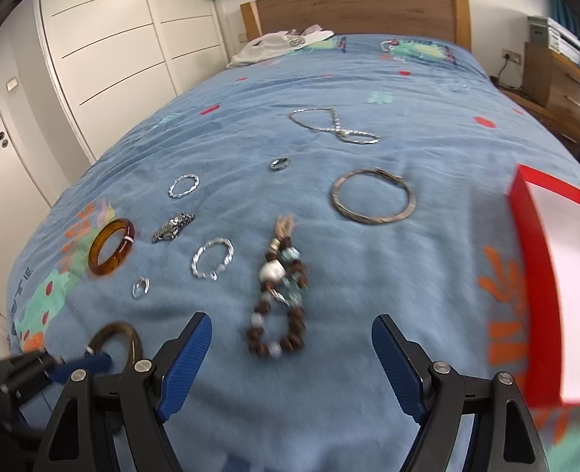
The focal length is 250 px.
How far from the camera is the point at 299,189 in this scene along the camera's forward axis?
217mm

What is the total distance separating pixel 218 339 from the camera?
139mm

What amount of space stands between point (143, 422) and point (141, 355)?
0.13 metres

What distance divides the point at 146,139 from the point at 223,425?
1.837ft

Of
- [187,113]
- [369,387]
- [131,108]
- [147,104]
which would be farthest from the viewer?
[147,104]

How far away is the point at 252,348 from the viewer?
5.08 inches

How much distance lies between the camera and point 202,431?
10.1cm

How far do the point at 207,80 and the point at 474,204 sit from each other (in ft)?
4.18

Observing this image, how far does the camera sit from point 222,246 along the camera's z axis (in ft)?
0.63

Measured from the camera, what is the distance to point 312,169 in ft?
0.77

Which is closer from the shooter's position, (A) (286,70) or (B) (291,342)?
(B) (291,342)

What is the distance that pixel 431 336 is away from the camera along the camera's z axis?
111mm

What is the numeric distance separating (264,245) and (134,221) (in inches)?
7.17

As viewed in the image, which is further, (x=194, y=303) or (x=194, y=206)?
(x=194, y=206)

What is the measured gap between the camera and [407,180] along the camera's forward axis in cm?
20.2

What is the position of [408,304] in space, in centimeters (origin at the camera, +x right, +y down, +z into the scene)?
(6.8, 3.9, 12.6)

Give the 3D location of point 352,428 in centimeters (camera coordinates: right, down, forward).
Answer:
(3.1, 9.5, 9.2)

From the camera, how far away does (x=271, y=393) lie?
4.41 inches

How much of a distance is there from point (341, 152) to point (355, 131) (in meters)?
0.06

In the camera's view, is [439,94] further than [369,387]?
Yes

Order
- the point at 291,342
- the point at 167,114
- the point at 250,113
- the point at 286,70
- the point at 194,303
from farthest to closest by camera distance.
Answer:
the point at 286,70 → the point at 167,114 → the point at 250,113 → the point at 194,303 → the point at 291,342

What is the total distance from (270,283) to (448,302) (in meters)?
0.11

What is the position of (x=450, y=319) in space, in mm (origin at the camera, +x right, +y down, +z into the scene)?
(93, 47, 114)
